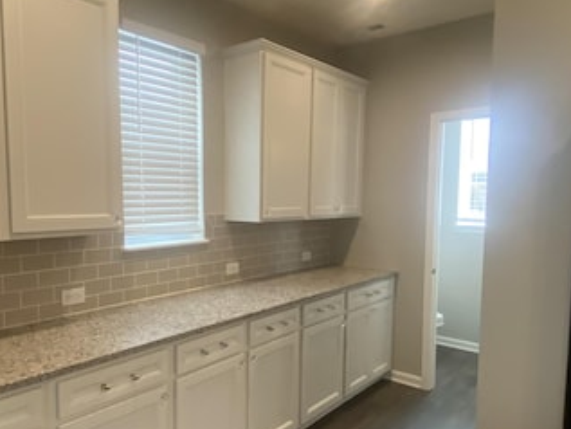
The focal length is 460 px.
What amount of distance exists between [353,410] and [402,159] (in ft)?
6.64

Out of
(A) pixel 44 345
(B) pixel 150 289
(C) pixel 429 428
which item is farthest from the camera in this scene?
(C) pixel 429 428

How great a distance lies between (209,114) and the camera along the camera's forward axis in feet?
10.1

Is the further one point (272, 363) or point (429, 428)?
point (429, 428)

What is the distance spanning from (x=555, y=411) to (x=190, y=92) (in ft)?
8.21

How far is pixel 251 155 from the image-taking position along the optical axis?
10.1 ft

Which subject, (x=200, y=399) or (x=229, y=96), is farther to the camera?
(x=229, y=96)

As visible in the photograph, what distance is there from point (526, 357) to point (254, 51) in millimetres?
2306

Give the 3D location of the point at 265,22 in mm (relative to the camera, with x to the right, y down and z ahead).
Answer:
(-171, -1404, 3498)

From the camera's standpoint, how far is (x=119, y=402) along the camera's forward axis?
181 centimetres

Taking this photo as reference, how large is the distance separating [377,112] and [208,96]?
163 cm

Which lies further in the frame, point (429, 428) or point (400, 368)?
point (400, 368)

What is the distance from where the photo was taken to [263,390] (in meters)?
2.62

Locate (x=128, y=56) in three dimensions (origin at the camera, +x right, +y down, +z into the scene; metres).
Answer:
(-0.89, -0.88, 2.57)

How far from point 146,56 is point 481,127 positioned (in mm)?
3742

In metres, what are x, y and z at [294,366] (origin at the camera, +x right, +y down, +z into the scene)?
(0.04, 0.96, 2.87)

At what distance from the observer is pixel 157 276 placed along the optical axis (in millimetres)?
2718

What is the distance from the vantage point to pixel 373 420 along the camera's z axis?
3.29 metres

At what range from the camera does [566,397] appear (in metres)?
1.51

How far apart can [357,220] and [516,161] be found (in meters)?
2.63

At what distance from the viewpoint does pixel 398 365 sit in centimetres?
400

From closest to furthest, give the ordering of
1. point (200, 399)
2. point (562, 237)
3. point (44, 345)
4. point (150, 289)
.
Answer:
point (562, 237), point (44, 345), point (200, 399), point (150, 289)

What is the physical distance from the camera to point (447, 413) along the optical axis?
346 centimetres
